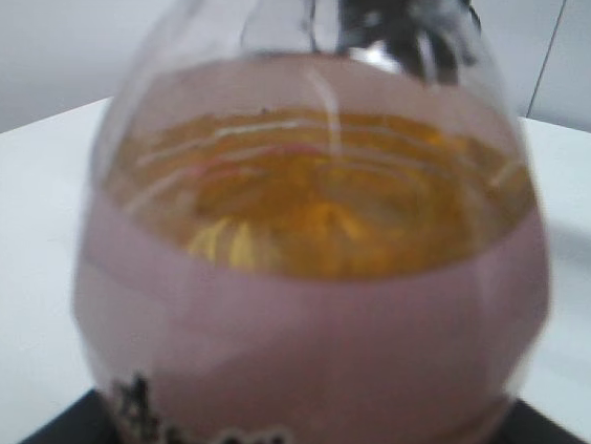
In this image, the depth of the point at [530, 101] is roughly 57 cm.
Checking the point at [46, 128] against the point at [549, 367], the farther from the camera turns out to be the point at [46, 128].
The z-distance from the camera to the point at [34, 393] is 22 cm.
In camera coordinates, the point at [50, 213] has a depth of 33 cm.
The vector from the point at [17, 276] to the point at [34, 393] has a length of 8 cm.
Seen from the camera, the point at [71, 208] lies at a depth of 34 cm.
